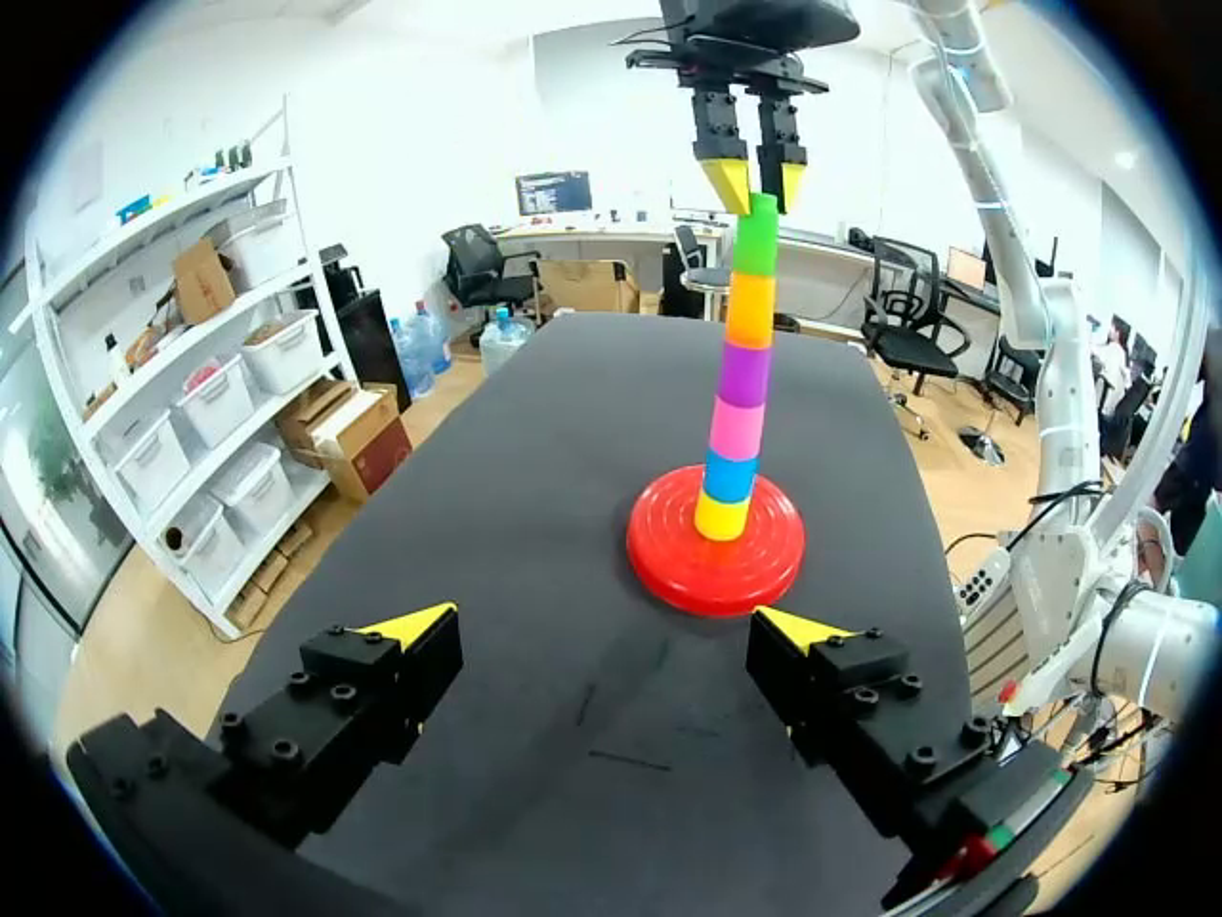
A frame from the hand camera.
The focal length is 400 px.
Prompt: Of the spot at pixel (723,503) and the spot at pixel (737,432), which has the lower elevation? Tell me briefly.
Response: The spot at pixel (723,503) is lower.

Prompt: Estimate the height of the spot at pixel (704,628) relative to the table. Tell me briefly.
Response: It's 0.0 centimeters up.

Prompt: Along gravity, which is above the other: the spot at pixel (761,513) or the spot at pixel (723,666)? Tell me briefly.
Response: It's the spot at pixel (761,513).

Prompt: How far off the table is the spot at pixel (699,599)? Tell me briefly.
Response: Its height is 2.1 centimeters.

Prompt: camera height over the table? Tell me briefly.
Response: The camera is at 30.9 centimeters.

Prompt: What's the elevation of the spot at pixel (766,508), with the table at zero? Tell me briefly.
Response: Its height is 2.7 centimeters.

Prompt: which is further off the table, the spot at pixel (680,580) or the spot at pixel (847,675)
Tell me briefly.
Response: The spot at pixel (847,675) is higher.

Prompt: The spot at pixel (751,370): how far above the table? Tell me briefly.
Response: Its height is 19.2 centimeters.

